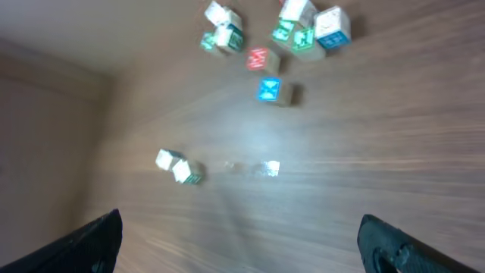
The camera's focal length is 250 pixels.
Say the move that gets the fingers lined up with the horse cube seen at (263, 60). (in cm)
right by 3.1 / up by 2.5
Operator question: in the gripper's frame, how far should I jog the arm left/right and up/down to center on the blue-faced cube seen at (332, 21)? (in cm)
right by 10.4 / up by 7.4
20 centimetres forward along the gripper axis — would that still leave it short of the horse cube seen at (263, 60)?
yes
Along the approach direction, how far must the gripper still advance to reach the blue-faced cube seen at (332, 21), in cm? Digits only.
23.7
